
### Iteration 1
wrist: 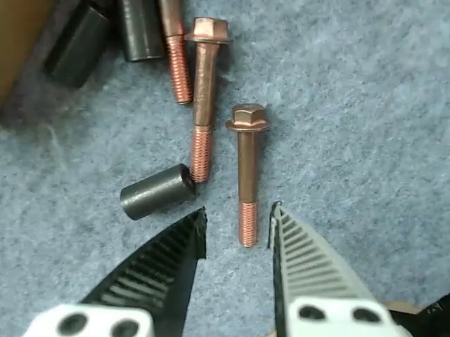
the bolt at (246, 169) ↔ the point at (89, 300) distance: 3 inches
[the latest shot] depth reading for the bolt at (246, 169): 6 inches
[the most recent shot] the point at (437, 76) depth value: 6 inches

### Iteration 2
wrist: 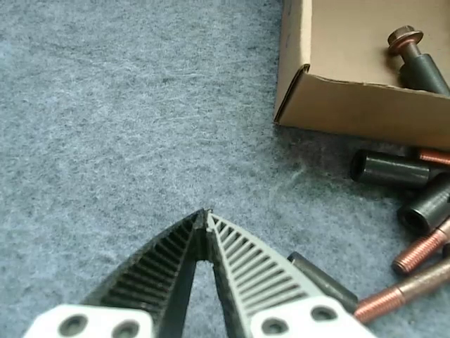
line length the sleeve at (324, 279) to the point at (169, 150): 4 inches
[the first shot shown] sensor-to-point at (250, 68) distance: 6 inches
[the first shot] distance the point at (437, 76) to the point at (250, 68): 3 inches
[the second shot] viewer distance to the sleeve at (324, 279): 6 inches
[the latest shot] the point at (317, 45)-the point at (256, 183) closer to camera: the point at (256, 183)
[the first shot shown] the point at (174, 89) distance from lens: 6 inches
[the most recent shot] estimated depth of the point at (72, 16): 8 inches
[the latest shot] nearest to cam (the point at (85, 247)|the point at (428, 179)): the point at (85, 247)
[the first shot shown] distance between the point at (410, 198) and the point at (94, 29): 7 inches
